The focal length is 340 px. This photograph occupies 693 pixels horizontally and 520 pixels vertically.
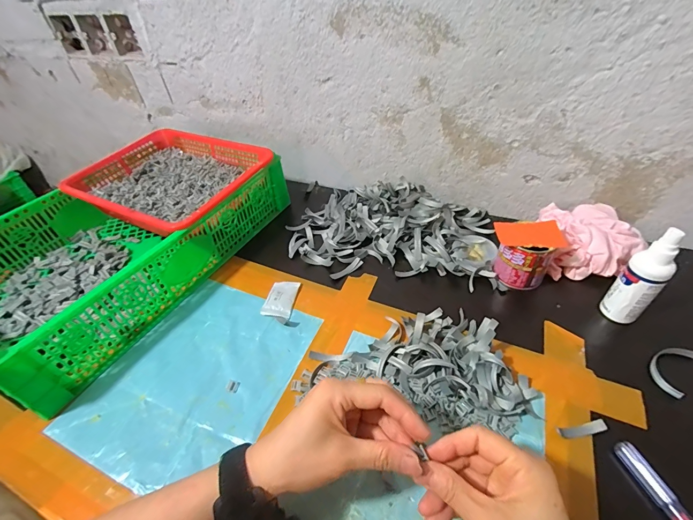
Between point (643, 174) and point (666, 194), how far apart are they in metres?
0.044

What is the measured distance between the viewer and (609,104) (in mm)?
436

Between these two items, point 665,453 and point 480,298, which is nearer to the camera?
point 480,298

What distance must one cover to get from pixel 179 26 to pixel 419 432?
0.746m

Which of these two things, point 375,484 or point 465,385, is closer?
point 375,484

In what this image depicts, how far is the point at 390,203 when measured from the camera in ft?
1.857

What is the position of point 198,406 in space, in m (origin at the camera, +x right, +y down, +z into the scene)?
(-0.163, 0.161, 0.373)

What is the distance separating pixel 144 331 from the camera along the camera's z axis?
1.492 ft

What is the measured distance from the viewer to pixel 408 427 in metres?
0.257

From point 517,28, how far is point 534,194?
0.240 meters

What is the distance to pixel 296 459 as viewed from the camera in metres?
0.241

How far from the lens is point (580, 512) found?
0.291m

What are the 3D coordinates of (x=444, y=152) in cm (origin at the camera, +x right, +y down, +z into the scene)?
(16.3, -17.9, 56.3)

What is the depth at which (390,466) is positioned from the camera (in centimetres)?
24.8

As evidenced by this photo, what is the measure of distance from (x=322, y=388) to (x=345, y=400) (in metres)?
0.020

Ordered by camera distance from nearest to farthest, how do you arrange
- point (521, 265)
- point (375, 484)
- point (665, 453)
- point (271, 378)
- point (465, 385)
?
point (375, 484) < point (465, 385) < point (271, 378) < point (521, 265) < point (665, 453)

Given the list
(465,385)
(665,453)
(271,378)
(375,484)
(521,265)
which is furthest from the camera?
(665,453)

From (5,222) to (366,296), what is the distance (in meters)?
0.546

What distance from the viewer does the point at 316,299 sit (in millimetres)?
480

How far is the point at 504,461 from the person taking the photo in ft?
0.783

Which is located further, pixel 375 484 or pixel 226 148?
pixel 226 148

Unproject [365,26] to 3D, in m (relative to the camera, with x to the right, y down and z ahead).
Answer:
(0.028, -0.338, 0.491)

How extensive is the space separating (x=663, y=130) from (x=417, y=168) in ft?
1.071
